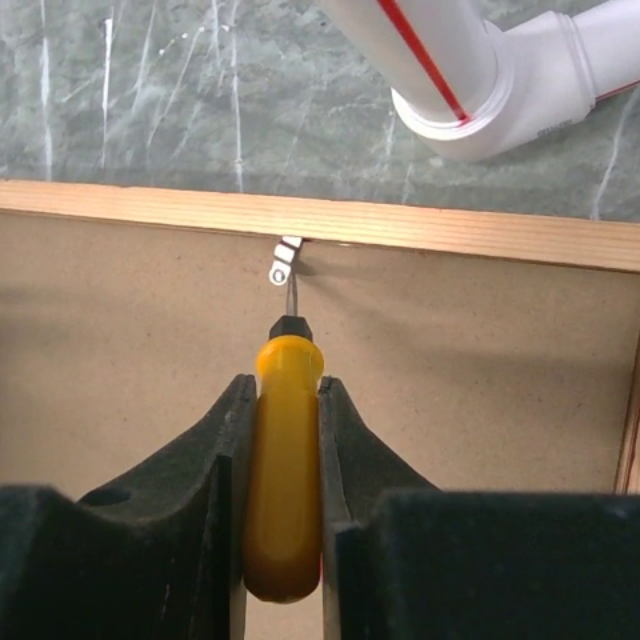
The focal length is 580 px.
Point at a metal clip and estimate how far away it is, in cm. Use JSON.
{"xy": [284, 258], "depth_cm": 21.9}
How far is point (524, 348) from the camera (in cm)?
19.7
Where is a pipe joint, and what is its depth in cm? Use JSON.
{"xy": [546, 78], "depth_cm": 16.0}
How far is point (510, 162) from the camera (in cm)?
19.7
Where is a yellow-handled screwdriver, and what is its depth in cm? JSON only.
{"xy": [284, 440], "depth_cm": 11.3}
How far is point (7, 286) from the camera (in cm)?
28.6
